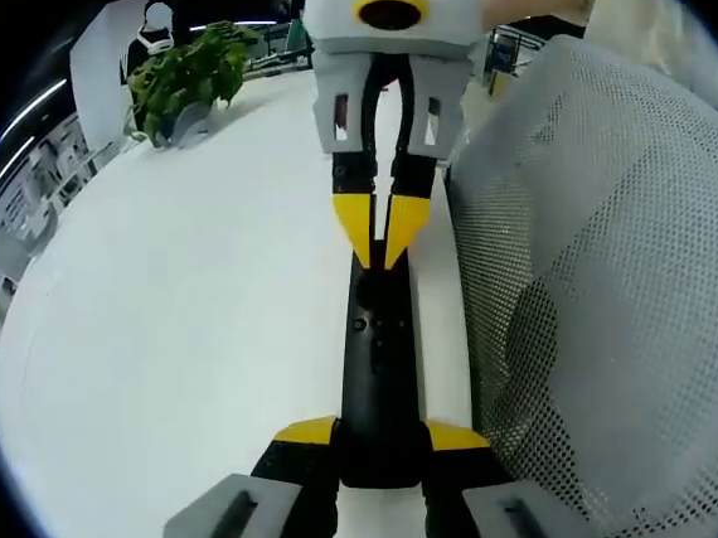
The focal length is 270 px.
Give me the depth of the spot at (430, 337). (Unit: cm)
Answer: 14.8 centimetres
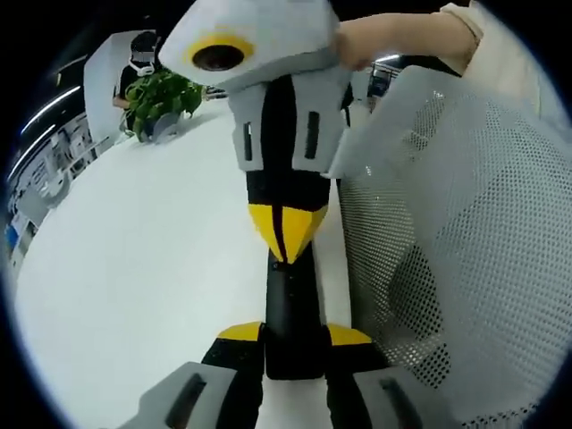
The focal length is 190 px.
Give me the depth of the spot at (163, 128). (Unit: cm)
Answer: 39.3 centimetres
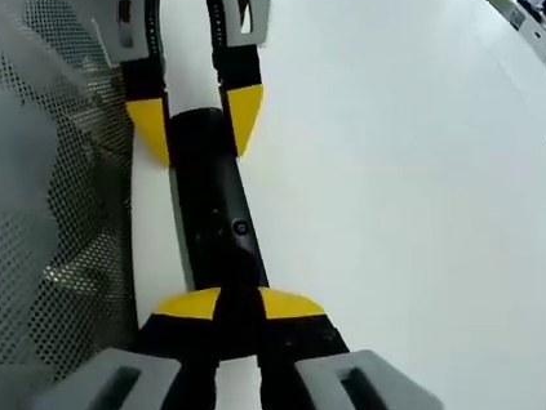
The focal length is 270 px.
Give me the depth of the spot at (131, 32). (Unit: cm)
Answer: 10.0 centimetres
